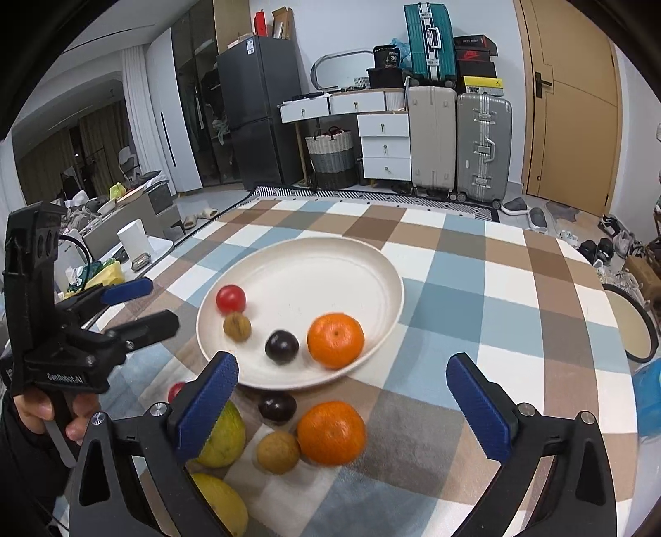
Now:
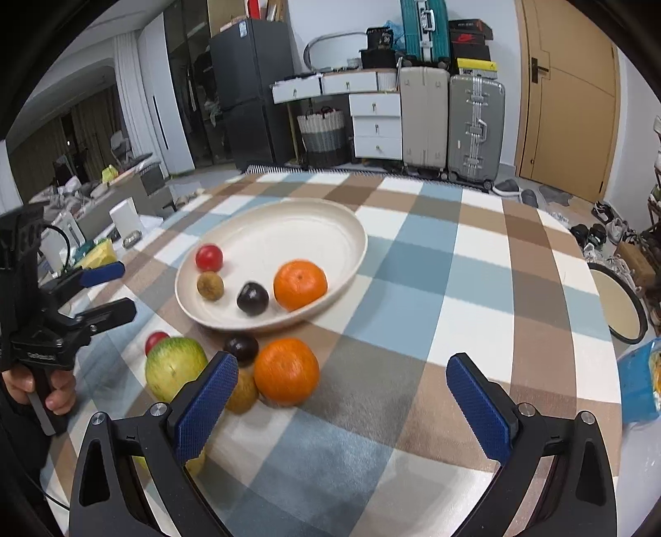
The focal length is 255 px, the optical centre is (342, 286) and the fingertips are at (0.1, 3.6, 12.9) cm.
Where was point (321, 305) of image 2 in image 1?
[362, 362]
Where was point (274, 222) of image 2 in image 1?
[299, 261]
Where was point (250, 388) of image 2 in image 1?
[294, 452]
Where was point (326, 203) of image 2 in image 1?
[352, 241]
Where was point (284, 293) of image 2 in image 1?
[320, 350]
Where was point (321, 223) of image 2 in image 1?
[350, 264]
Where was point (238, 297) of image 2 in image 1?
[266, 344]
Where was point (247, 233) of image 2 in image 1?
[270, 271]
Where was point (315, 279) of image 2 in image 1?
[351, 333]
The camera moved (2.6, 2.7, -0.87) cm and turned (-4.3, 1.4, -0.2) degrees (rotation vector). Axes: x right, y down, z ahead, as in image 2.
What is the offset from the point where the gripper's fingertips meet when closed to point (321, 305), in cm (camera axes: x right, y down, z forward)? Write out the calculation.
Same point in image 1: (362, 362)
Lens distortion: small
Corrected for the turn = (362, 362) rotated by (4.3, -1.4, 0.2) degrees = (355, 342)
Parallax in y = 342 − 305 = 37 px
Pixels from centre = 342 − 286 = 56 px
Depth = (focal length × move down − pixels from centre × move ahead) / parallax = (255 × 2.7 − 56 × (-0.87)) / 37 = (688.5 − (-48.72)) / 37 = 737.22 / 37 = 19.9 cm
Right of the camera = (x − centre x) × depth / focal length = (321 − 342) × 19.9 / 255 = -1.6 cm
Down from the camera = (y − centre y) × depth / focal length = (305 − 286) × 19.9 / 255 = 1.5 cm
Offset = (right, down, depth) − fingertips = (-1.6, 1.5, 19.9) − (0.1, 3.6, 12.9) = (-1.7, -2.1, 7.0) cm
Is that point where the fingertips would close? no
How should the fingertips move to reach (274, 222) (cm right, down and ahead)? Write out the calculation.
Same point in image 1: (299, 261)
Lens distortion: too large to triangulate
Estimated depth ≈ 32.1 cm
Right of the camera ≈ -8.9 cm
Down from the camera ≈ -8.4 cm
Offset = (right, down, depth) − fingertips = (-8.9, -8.4, 32.1) − (0.1, 3.6, 12.9) = (-9.0, -12.0, 19.2) cm
Is that point where the fingertips would close? no
